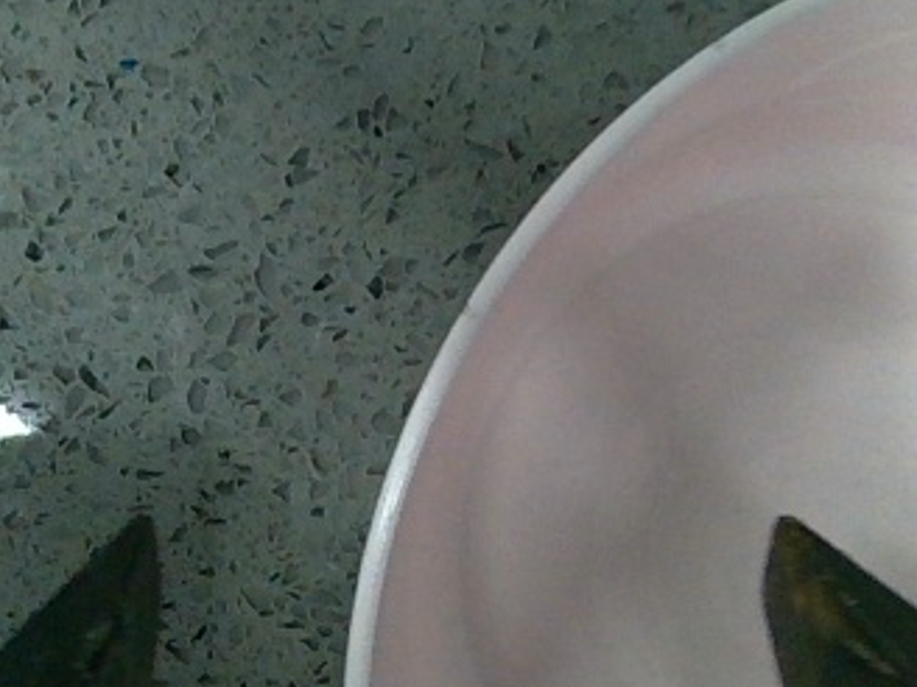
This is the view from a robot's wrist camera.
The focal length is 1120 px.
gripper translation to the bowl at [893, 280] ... Right 5.4cm, then up 0.7cm, then forward 3.6cm.
